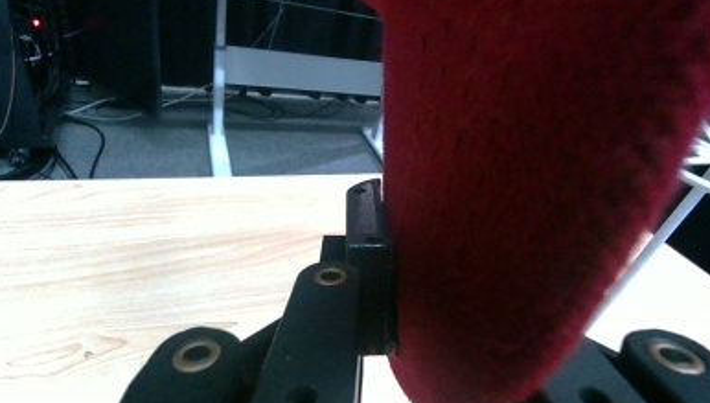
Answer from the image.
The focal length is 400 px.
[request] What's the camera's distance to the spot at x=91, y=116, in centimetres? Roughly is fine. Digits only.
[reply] 158
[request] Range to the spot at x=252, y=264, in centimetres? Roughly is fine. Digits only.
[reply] 34
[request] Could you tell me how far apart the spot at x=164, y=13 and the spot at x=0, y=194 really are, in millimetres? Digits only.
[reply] 1590
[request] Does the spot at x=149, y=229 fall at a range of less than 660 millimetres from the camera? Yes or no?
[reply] yes
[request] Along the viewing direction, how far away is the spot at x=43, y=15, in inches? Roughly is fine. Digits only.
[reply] 53
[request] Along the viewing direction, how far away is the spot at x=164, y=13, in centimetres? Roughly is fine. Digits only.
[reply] 165
